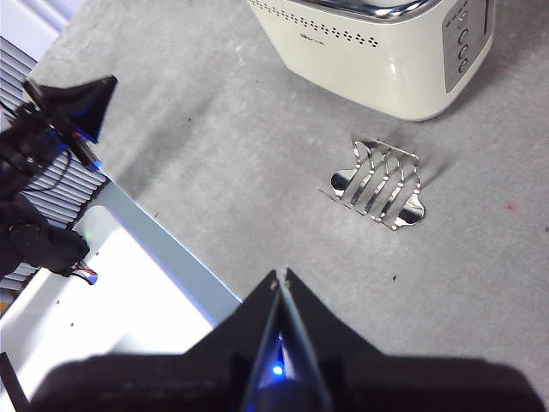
What lateral and vertical jog brings the TCP onto the line toward the button at column 461, row 39 (inches)? Number only. Use signs: + is right and down.
Answer:
6.3, -3.3
Which way, and how far, should the hand shift sideways to be centered on the toaster at column 401, row 57 (inches)? Number only. Count right as positive.
Answer:
4.1
Depth of the button at column 461, row 39 from the viewer (inches)? Number only.
Answer:
13.6
Tell me the up/down offset of the toaster at column 401, row 57 relative to the end effector's line of sight in the wrist image. [inches] Number only. Use signs: + is down.
Answer:
-2.7
